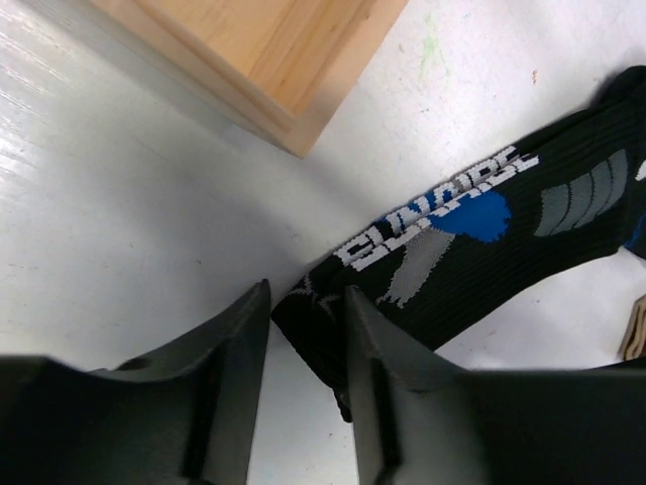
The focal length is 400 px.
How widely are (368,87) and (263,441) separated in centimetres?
16.2

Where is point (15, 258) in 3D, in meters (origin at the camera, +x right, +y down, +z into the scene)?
(-0.085, 0.004, 0.109)

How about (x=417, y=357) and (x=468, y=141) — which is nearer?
(x=417, y=357)

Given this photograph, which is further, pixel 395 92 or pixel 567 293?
pixel 567 293

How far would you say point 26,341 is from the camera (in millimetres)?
119

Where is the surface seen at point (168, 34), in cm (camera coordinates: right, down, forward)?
(-2.5, -3.4, 6.4)

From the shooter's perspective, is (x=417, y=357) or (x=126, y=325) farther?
(x=126, y=325)

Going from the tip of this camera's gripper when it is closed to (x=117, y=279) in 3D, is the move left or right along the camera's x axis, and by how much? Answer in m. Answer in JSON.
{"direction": "left", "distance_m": 0.059}

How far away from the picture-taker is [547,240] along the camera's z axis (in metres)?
0.206

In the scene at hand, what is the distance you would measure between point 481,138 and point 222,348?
147 millimetres

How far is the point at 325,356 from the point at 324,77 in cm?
11.1

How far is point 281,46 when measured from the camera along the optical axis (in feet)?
0.346

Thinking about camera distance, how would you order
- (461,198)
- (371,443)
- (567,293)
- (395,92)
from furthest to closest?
(567,293) > (461,198) > (395,92) > (371,443)

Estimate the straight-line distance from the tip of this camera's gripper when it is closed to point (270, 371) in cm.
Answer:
4.6

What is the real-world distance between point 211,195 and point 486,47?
0.404ft

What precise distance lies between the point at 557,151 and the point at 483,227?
0.173 feet

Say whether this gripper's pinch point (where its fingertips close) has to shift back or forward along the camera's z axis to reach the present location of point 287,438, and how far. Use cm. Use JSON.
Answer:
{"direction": "forward", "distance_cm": 4.4}

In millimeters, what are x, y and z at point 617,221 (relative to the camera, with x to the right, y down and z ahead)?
(170, -13, 225)

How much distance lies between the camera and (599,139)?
0.189 meters

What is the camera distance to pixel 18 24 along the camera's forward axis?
9.1 centimetres

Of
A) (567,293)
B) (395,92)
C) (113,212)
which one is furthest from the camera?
(567,293)

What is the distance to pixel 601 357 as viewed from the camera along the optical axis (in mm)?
351

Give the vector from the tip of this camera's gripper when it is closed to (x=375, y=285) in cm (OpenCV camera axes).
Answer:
(2.8, -0.1, 1.4)

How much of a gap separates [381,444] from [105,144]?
102 mm

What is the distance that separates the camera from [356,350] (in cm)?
10.5

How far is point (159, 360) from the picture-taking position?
7.7cm

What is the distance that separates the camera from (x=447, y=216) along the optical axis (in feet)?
0.551
